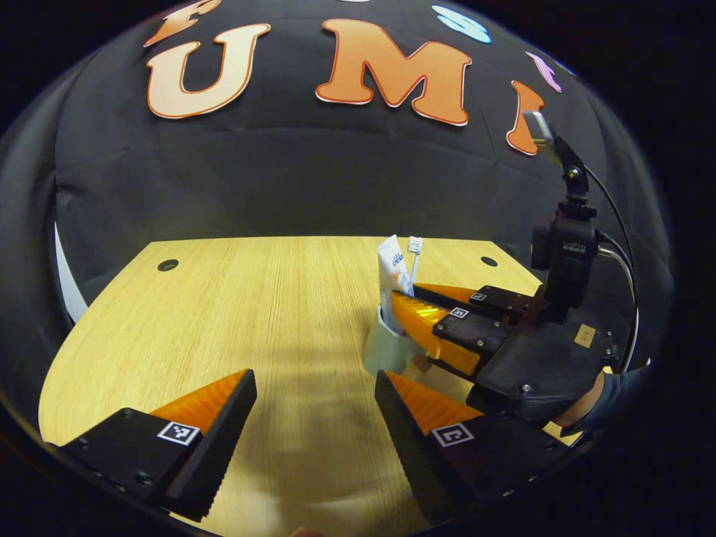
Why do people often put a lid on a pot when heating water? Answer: A lid traps heat, so the water boils sooner.
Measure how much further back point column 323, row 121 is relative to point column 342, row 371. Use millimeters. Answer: approximately 142 mm
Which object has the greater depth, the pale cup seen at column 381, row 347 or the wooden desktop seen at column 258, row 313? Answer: the wooden desktop
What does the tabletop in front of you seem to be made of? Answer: It seems to be made of light-coloured wood.
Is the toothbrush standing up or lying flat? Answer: The toothbrush is standing up.
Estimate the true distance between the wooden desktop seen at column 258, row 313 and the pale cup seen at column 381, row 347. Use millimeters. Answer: approximately 226 mm
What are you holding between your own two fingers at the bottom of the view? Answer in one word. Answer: Nothing
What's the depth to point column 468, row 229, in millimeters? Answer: approximately 701 mm
